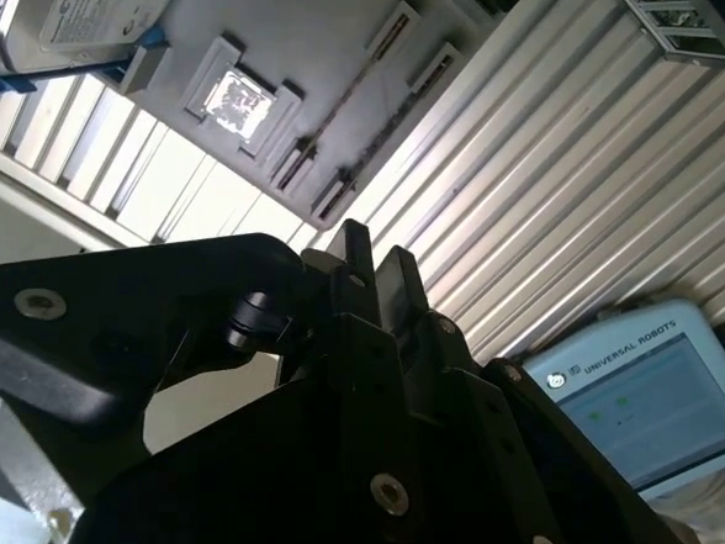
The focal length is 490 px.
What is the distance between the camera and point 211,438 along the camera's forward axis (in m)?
0.070

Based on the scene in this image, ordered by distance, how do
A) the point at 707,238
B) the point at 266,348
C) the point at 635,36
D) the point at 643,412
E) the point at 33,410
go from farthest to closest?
the point at 643,412 > the point at 707,238 > the point at 635,36 > the point at 266,348 > the point at 33,410

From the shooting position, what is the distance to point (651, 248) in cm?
39.8

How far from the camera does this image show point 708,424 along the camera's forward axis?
44.4cm

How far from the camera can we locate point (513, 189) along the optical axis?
14.58 inches

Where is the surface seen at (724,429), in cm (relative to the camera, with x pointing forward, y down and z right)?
(44.6, 14.5, 33.1)

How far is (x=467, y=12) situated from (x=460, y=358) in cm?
26.7

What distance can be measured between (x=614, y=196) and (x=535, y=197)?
0.201 ft

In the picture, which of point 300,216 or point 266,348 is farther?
point 300,216

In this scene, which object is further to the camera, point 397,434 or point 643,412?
point 643,412

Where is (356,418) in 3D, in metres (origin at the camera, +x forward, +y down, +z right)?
(0.074, 0.022, -0.001)

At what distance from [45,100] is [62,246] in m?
0.115

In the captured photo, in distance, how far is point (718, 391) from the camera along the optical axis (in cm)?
42.6

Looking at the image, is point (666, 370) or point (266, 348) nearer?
point (266, 348)

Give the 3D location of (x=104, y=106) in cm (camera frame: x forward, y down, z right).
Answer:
(33.5, -11.5, -18.0)

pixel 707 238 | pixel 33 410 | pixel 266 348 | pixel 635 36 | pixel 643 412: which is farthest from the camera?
pixel 643 412

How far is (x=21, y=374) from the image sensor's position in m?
0.063

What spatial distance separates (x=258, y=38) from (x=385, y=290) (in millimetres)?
234

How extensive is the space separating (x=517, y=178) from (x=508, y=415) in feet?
0.994

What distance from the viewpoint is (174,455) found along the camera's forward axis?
65mm

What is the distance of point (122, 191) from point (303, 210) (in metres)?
0.138

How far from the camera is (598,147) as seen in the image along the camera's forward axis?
35.6 cm

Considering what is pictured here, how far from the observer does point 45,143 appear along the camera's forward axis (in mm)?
347
